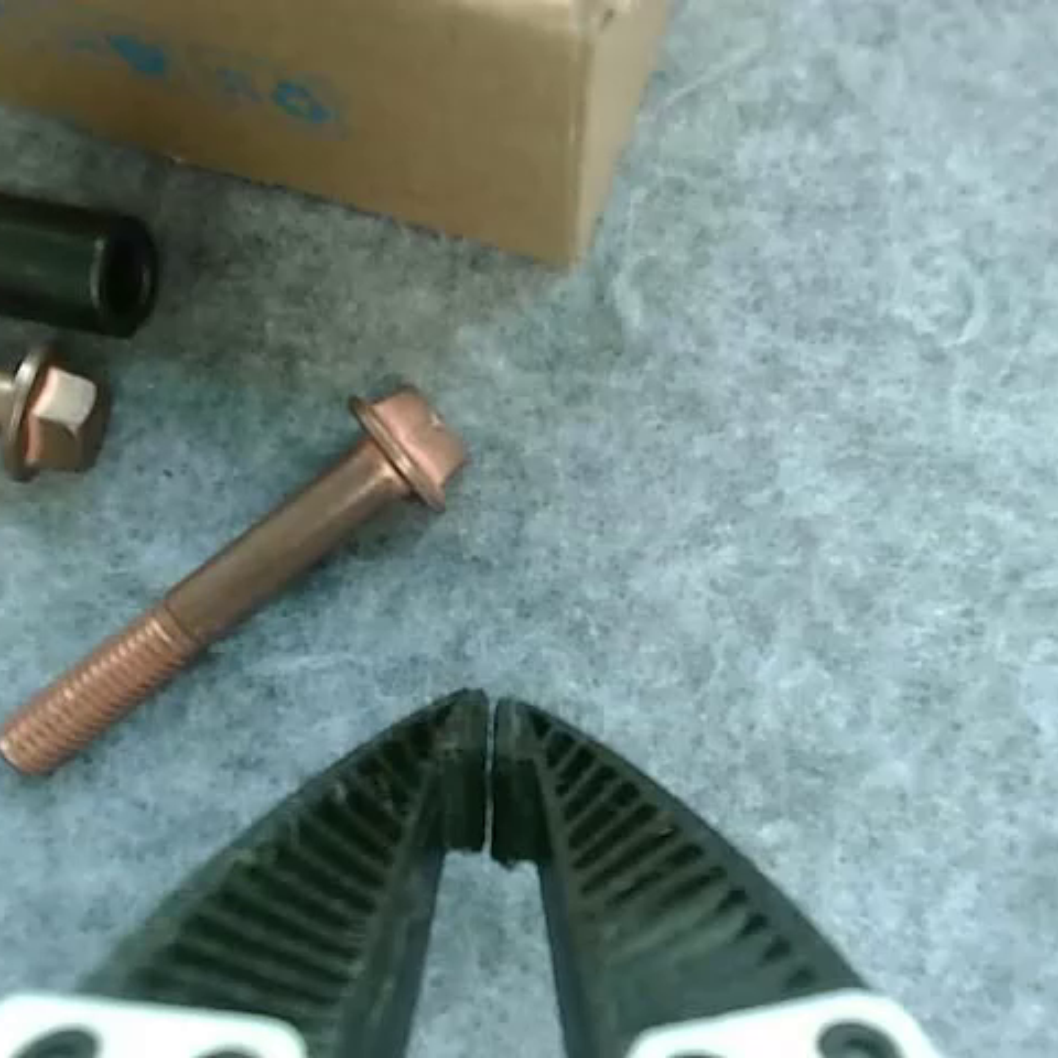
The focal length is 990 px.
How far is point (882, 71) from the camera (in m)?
0.165
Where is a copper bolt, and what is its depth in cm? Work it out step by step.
Location: (408, 452)
Edge pixels: (63, 764), (438, 416)
Size in pixels = √((438 − 63)² + (764 − 416)²) = 512 px
True size ≈ 7.2 cm
Distance from the camera = focal length × true size / size in pixels = 990 × 7.2 / 512 = 13.9 cm
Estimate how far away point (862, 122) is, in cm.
16.3
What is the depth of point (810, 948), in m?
0.085
